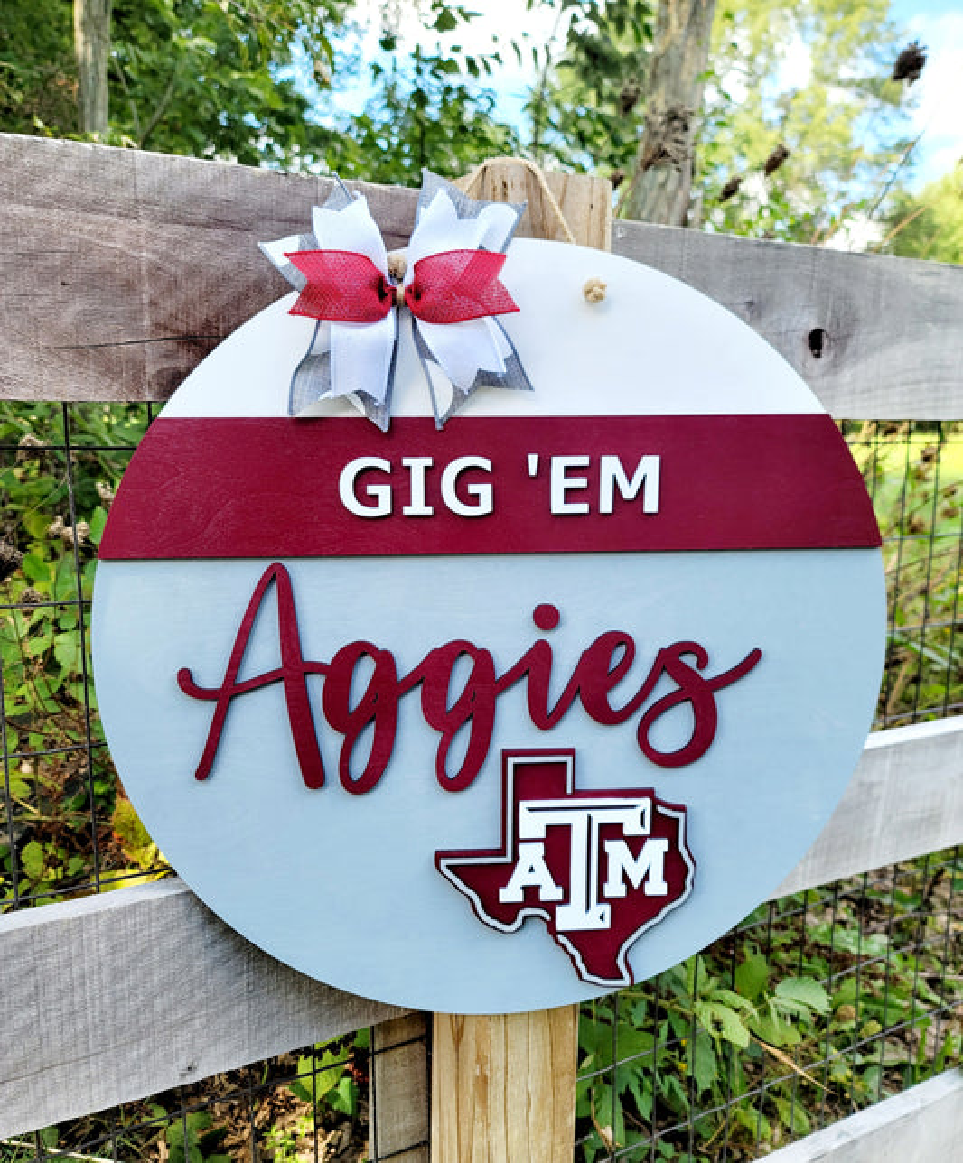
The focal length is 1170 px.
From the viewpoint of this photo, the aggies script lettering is 68 cm away.
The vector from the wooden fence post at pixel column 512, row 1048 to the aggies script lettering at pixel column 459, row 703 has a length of 25 cm.
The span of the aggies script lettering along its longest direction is 32 cm.
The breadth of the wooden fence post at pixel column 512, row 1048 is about 9 cm.
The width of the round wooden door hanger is 46 cm.
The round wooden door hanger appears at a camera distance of 68 cm.
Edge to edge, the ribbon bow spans 13 cm.
